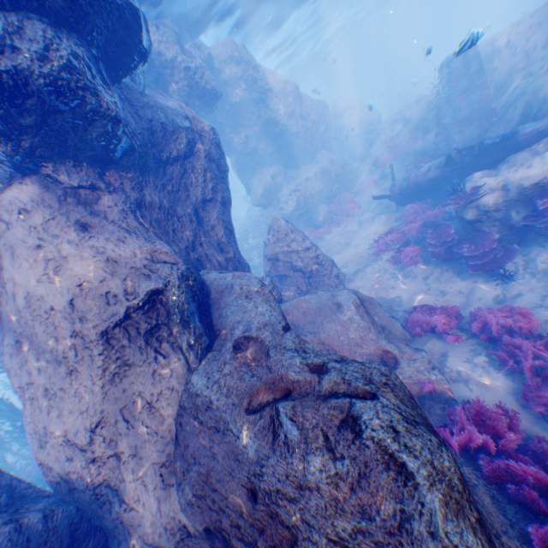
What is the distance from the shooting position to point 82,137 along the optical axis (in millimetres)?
5469

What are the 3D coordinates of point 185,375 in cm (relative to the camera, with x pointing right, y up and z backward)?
(-152, -174, -469)

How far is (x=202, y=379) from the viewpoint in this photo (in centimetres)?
432

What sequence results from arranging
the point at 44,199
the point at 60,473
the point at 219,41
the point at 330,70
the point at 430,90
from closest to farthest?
1. the point at 60,473
2. the point at 44,199
3. the point at 219,41
4. the point at 430,90
5. the point at 330,70

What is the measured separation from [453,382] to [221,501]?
5.43 meters

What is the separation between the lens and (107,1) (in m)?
4.82

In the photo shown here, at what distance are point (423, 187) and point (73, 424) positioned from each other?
14.6 metres

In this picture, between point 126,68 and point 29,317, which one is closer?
point 29,317

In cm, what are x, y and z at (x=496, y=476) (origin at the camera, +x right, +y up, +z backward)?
(316, -288, -390)

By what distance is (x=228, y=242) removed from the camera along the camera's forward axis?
8773mm

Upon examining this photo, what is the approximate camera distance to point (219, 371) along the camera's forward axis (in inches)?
176

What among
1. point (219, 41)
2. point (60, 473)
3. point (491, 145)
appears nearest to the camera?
point (60, 473)

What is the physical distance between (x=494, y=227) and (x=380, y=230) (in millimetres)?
5957

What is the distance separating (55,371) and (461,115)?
17.3m

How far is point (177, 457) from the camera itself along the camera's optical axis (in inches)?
166

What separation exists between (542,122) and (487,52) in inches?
331

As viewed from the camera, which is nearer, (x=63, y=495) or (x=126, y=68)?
(x=63, y=495)

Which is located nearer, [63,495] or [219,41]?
[63,495]

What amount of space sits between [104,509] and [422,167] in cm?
1565

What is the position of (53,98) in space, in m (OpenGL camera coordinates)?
(-3.76, 2.98, -4.67)

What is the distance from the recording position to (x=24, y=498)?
189 inches

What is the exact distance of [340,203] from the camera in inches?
775

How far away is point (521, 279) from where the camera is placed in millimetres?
8047
